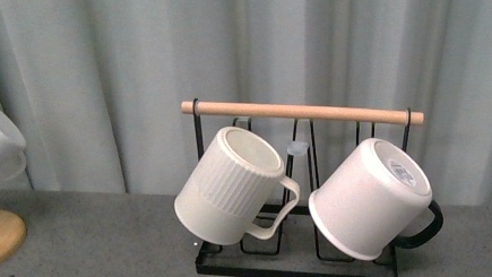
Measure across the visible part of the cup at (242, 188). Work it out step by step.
Real size: about 11.5 cm
Endpoints: (208, 240), (271, 146)
Size in the image = sqrt((271 - 208)^2 + (240 - 146)^2) = 113 px
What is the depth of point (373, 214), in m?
0.410
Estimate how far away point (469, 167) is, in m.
0.622
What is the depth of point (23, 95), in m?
0.589
